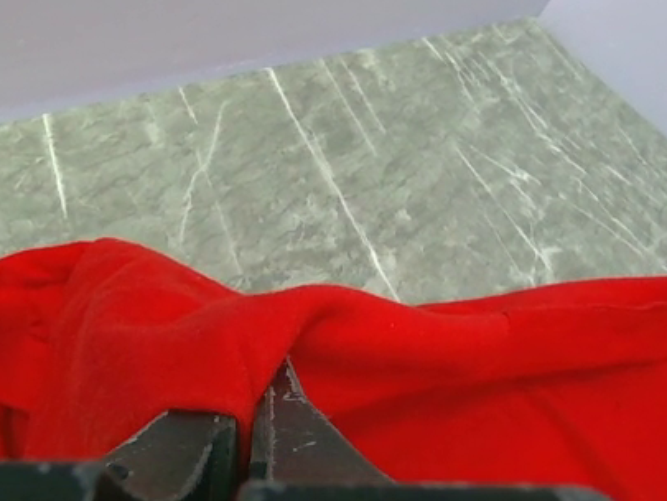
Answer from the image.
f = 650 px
[INFO] the spot at pixel 150,81 depth (from camera) (centimetres): 35.8
[INFO] distance between the spot at pixel 473,103 and the spot at pixel 382,435 (centimetres): 29.5
[INFO] the spot at pixel 382,435 depth value (centimetres): 27.6
[INFO] measured depth of the spot at pixel 590,366 (centimetres): 36.0
